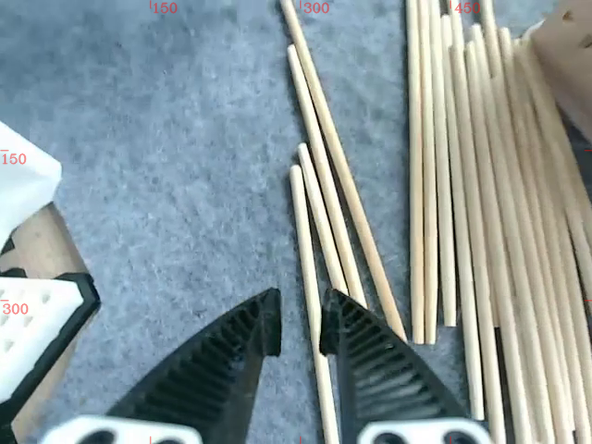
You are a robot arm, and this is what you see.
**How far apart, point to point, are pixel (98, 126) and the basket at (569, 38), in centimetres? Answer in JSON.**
{"answer_cm": 21.9}

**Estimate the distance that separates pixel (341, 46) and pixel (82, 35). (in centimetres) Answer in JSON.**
{"answer_cm": 13.0}

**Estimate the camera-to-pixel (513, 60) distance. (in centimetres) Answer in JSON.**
{"answer_cm": 20.8}

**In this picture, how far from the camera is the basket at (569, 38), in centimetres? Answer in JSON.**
{"answer_cm": 18.6}

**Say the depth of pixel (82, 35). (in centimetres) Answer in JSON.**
{"answer_cm": 20.9}

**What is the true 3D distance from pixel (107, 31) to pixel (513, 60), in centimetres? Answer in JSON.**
{"answer_cm": 20.4}

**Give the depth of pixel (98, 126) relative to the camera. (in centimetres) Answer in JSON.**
{"answer_cm": 19.8}

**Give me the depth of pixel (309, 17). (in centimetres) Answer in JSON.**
{"answer_cm": 21.7}

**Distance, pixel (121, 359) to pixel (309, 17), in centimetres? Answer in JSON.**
{"answer_cm": 18.6}

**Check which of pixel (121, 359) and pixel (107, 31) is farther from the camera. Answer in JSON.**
{"answer": "pixel (107, 31)"}

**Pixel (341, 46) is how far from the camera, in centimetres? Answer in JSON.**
{"answer_cm": 21.3}

